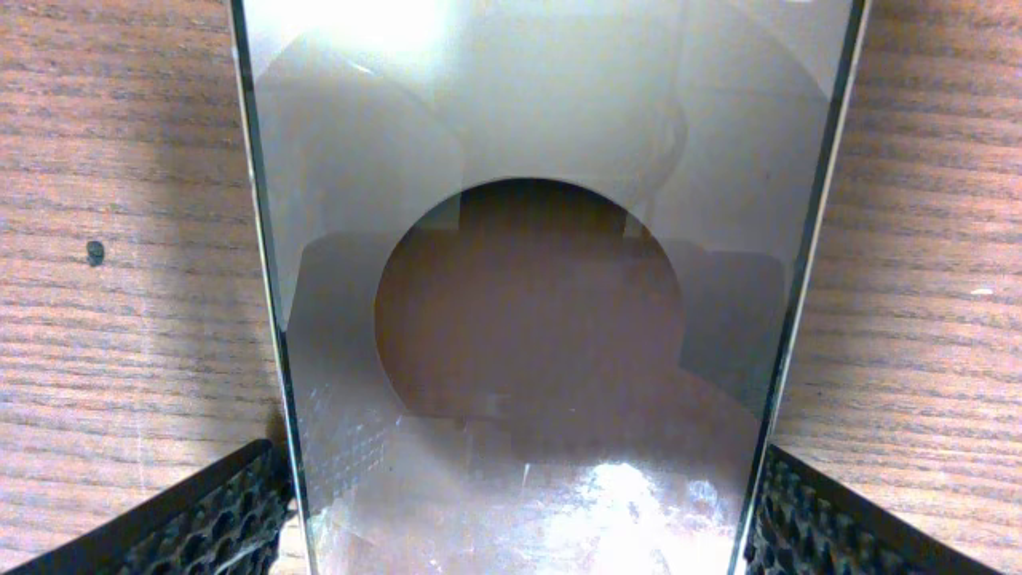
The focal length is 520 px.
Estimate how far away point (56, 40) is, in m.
0.073
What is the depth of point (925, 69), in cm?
7.3
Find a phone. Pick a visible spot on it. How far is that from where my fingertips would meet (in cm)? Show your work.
Where the fingertips would meet: at (510, 471), depth ≈ 9.5 cm
Phone: at (540, 165), depth ≈ 7.3 cm
Forward = object depth - fingertip depth = 7.3 - 9.5 = -2.2 cm
Right of the fingertips ≈ 0.5 cm
Down from the fingertips ≈ -5.1 cm
Total distance = sqrt(forward^2 + right^2 + down^2) = sqrt((-2.2)^2 + 0.5^2 + (-5.1)^2) = 5.6 cm
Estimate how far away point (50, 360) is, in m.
0.090
